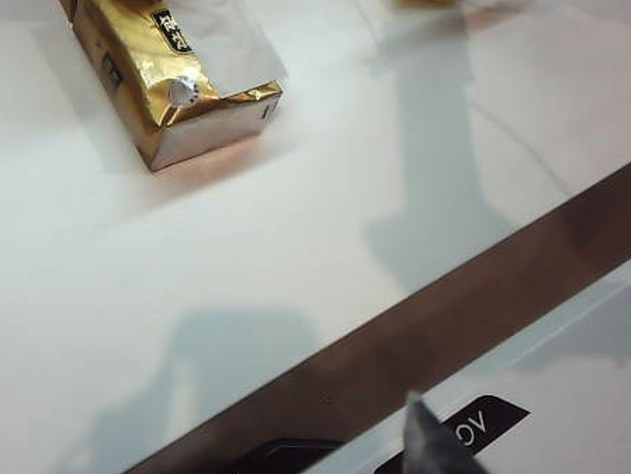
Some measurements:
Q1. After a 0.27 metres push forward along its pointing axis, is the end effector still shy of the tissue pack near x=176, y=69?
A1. yes

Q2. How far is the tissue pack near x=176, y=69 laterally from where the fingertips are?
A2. 0.039 metres left

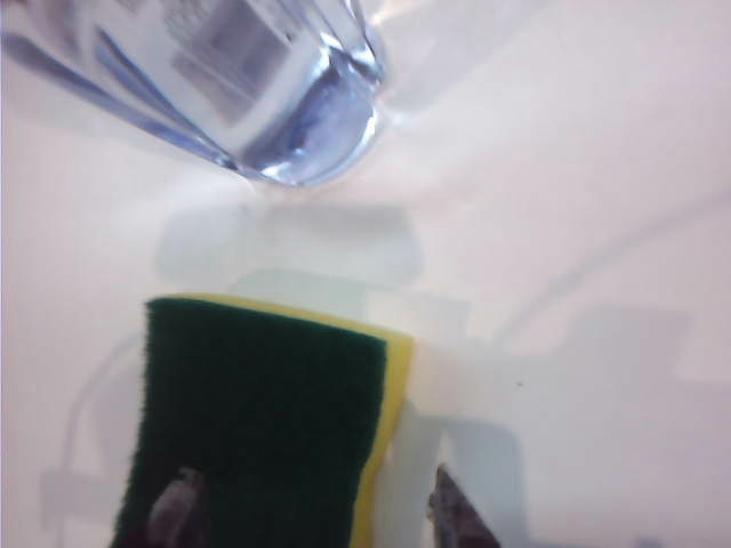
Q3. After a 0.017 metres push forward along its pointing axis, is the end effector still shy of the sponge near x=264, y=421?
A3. yes

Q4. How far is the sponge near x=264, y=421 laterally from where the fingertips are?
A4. 0.019 metres left

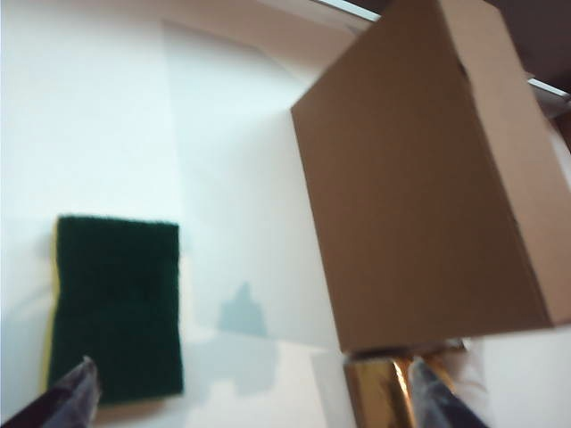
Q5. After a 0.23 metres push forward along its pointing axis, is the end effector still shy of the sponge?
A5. no

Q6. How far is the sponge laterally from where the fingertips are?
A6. 0.092 metres left

